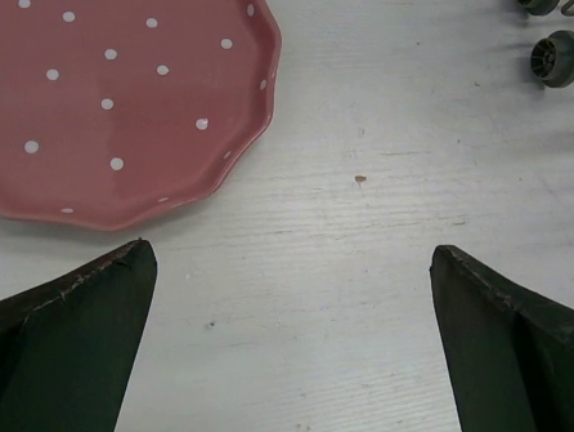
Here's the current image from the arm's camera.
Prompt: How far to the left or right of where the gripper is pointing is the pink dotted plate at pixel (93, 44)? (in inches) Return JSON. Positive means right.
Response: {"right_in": -4.5}

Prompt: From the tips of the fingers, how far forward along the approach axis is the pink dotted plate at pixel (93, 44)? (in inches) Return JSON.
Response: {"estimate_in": 6.2}

